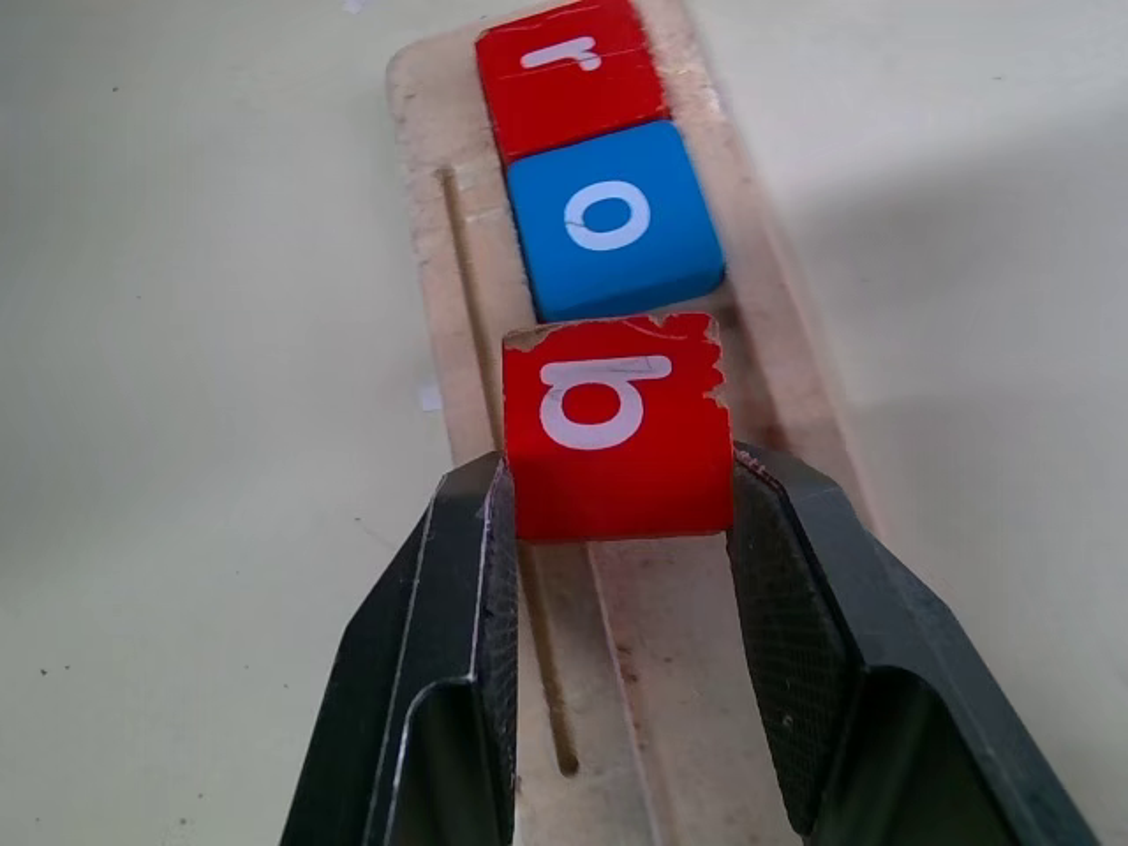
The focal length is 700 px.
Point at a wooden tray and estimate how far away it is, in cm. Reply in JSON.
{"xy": [640, 732], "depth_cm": 10.1}
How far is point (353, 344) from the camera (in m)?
0.133
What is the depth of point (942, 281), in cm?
11.8
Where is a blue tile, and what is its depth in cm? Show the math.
Location: (608, 207)
Edge pixels: (524, 250), (703, 201)
Span in the image = √((703 - 524)² + (250 - 201)²) = 186 px
Real span ≈ 3.2 cm
Depth = focal length · real span / span in the image = 700 · 3.2 / 186 = 12.0 cm
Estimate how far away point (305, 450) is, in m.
0.128
